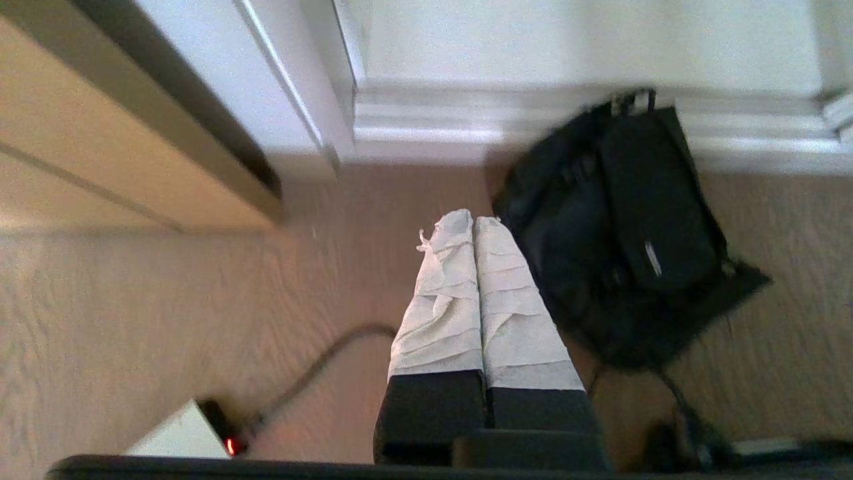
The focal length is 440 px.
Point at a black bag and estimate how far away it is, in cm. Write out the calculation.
Position in the image: (602, 211)
Opposite edges: (564, 125), (687, 345)
Size in pixels = sqrt((687 - 564)^2 + (345 - 125)^2) = 252 px
True size: about 35.0 cm
Distance from the camera = focal length * true size / size in pixels = 440 * 35.0 / 252 = 61.1 cm
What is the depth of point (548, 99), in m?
0.653
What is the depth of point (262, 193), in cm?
58.9
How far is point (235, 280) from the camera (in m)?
0.656
